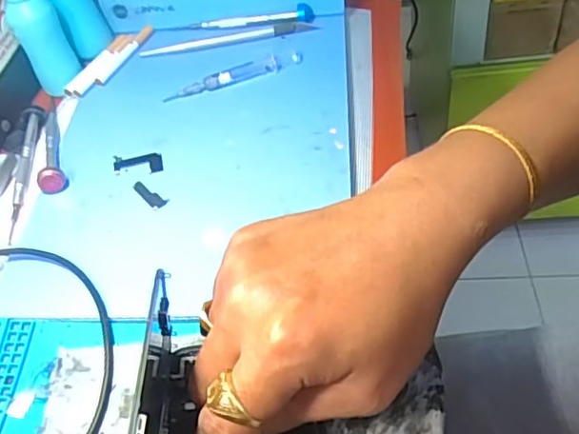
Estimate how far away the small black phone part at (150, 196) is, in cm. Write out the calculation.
Opposite edges: (133, 185), (163, 206)
True size ≈ 2.4 cm
Size in the image = √((163 − 133)² + (206 − 185)²) = 37 px
Focal length ≈ 600 px
Distance from the camera = focal length × true size ÷ size in the image = 600 × 2.4 ÷ 37 = 38.9 cm
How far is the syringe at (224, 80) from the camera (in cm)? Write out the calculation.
Opposite edges: (163, 99), (303, 57)
True size ≈ 11.2 cm
Size in the image = √((303 − 163)² + (99 − 57)²) = 146 px
Distance from the camera = focal length × true size ÷ size in the image = 600 × 11.2 ÷ 146 = 46.0 cm
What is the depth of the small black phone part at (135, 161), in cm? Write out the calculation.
Opposite edges: (113, 166), (162, 162)
True size ≈ 3.4 cm
Size in the image = √((162 − 113)² + (166 − 162)²) = 49 px
Distance from the camera = focal length × true size ÷ size in the image = 600 × 3.4 ÷ 49 = 41.6 cm
